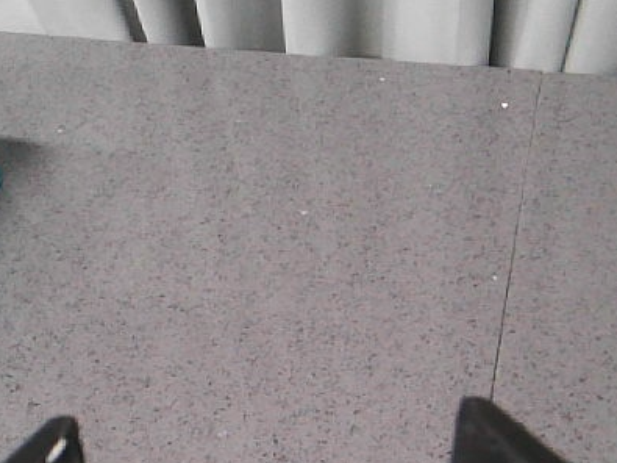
Operator: How much deeper does the spot at <188, 255> sit in the image than the spot at <242, 384> (cm)?
Robot: 7.9 cm
Operator: How much deeper does the spot at <11, 5> sit in the image than the spot at <583, 337> (cm)?
Robot: 29.0 cm
Operator: Need to know how much deeper the spot at <24, 290> is than the spot at <449, 407>. (Unit: cm)
Robot: 9.3 cm
Operator: How far into the scene is the spot at <599, 283>, counting from the camera (cm)?
Robot: 51.9 cm
Operator: distance from the spot at <599, 283> to the spot at <242, 384> (cm)?
Robot: 24.2 cm
Operator: distance from the spot at <449, 407> to the spot at <188, 255> (cm)?
Robot: 22.0 cm
